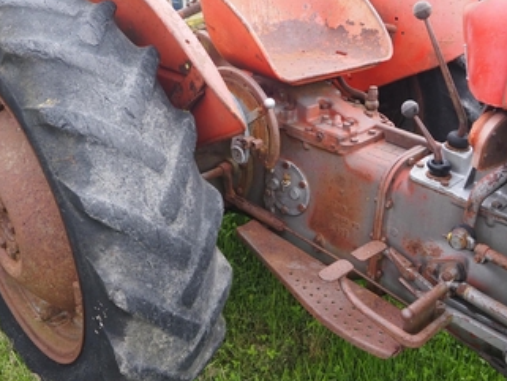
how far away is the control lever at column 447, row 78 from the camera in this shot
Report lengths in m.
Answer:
I'd say 1.95m.
